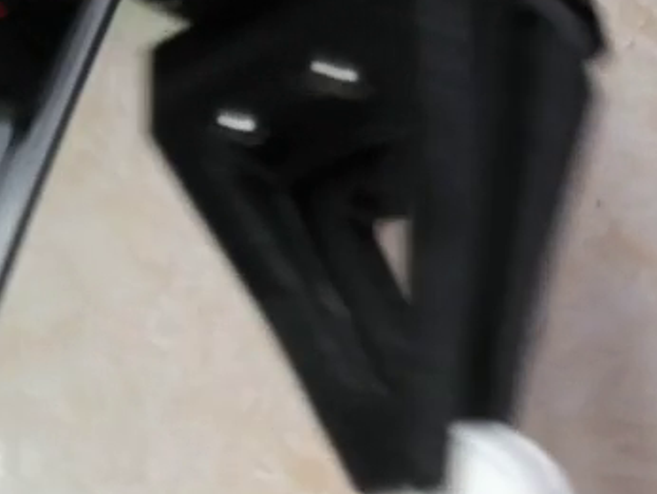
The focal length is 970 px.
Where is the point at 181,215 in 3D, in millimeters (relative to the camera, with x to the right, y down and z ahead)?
(-63, -13, 413)

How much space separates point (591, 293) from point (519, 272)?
28.5cm

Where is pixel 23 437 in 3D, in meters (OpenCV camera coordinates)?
(-0.109, 0.068, 0.338)

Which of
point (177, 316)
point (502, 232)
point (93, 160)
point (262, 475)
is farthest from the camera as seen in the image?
point (93, 160)

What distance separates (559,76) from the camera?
0.526ft

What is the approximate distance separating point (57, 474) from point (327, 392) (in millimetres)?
213

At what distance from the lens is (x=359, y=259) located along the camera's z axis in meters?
0.179

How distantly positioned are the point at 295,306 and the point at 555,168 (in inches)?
1.94

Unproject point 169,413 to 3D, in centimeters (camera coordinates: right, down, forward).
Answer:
(-5.8, 6.1, 35.4)

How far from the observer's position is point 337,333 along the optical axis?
153 millimetres

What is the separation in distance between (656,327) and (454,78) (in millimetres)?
313

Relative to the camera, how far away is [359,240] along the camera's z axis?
0.599ft

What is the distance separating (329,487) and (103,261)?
0.130m

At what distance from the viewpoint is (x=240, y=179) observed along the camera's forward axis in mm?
161

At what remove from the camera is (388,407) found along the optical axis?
0.470 feet

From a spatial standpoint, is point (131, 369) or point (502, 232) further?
point (131, 369)

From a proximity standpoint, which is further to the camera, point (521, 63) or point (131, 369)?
point (131, 369)

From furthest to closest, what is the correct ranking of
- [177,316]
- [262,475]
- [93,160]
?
1. [93,160]
2. [177,316]
3. [262,475]

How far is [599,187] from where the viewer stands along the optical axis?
46.6cm

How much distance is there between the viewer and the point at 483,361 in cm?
14.5

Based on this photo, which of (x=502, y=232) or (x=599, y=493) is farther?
(x=599, y=493)

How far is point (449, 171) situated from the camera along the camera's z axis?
138 millimetres

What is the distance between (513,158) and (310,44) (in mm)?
37
